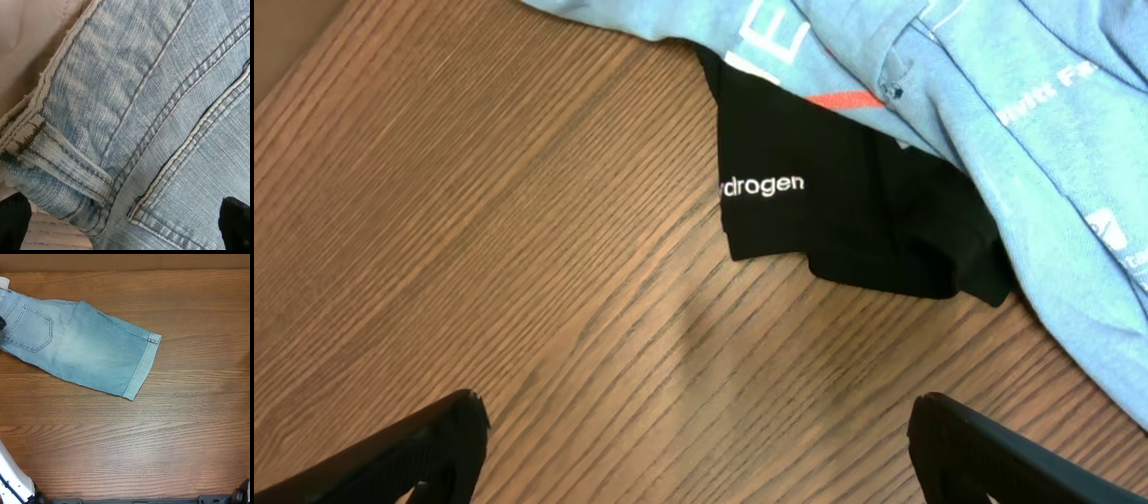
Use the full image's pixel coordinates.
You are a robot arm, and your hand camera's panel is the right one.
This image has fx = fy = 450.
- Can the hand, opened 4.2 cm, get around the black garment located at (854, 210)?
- No
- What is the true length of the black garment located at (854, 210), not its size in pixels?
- 14.9 cm
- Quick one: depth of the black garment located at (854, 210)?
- 21.4 cm
